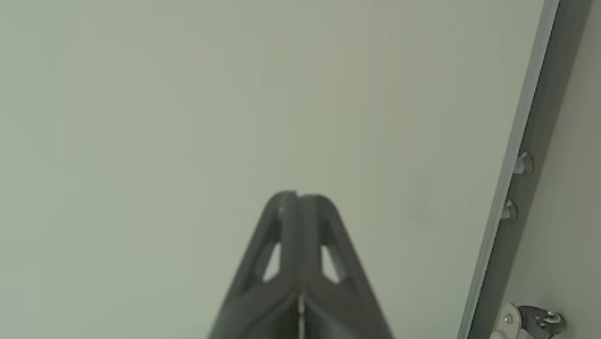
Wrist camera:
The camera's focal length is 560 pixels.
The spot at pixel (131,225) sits 80.7 cm from the camera.
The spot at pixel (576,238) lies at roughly 79.6 cm from the camera.
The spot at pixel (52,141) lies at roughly 72.4 cm from the camera.
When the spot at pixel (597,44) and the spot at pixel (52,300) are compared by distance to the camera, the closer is the spot at pixel (597,44).
